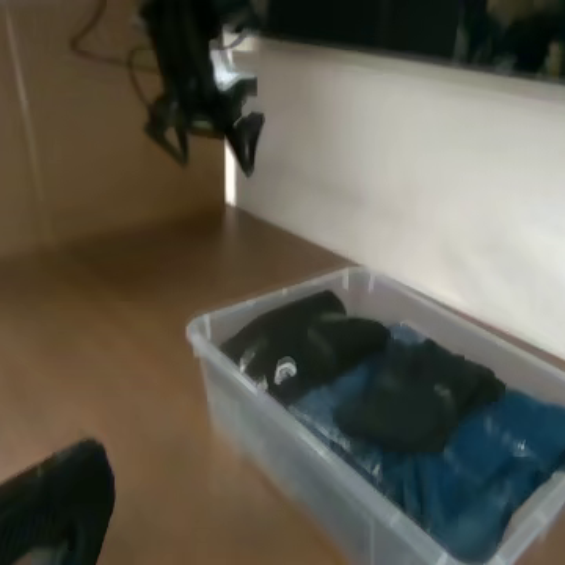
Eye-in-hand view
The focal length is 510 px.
To centre the blue cloth at pixel <460, 488> in the frame, would a right or left pan of the camera help?
right
Within the frame, could more equal-width items be lined up side by side to the right of the blue cloth at pixel <460, 488> than to its left?
no
